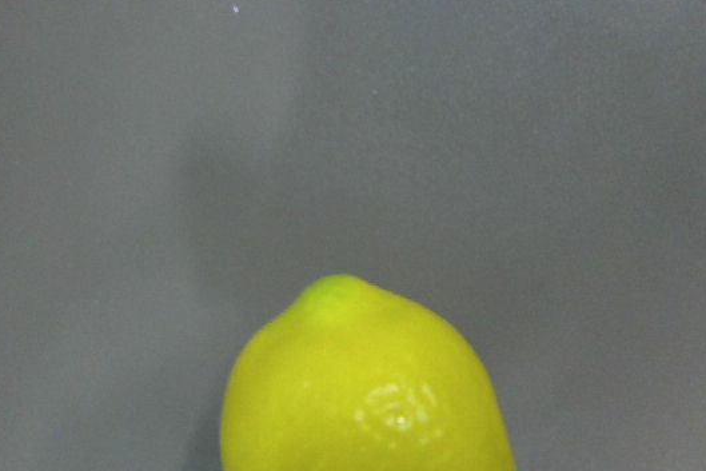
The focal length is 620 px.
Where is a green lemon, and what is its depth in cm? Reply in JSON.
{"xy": [359, 399], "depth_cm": 12.5}
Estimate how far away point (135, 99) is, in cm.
21.6
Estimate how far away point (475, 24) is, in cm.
20.8
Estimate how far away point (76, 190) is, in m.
0.22
